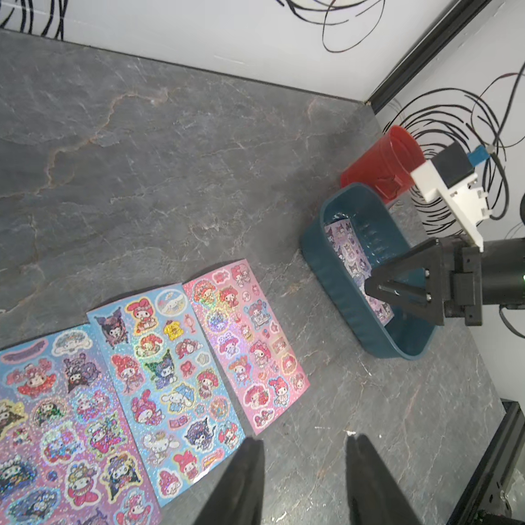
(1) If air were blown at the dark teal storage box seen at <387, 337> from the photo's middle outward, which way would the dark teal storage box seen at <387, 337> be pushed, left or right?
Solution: Right.
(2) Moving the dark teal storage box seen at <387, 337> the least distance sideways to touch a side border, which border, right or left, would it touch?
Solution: Right.
